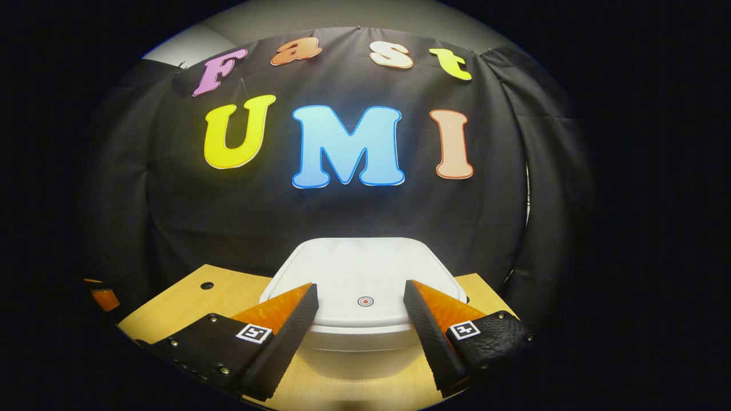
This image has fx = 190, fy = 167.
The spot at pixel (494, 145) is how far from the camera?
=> 56 cm.
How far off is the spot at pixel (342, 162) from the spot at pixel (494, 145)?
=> 62 cm.
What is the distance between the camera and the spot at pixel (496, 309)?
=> 36 cm.
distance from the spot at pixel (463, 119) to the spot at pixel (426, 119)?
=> 17 cm.
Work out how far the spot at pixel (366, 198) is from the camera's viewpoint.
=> 55 cm.
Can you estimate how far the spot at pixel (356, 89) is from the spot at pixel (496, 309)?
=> 91 cm.
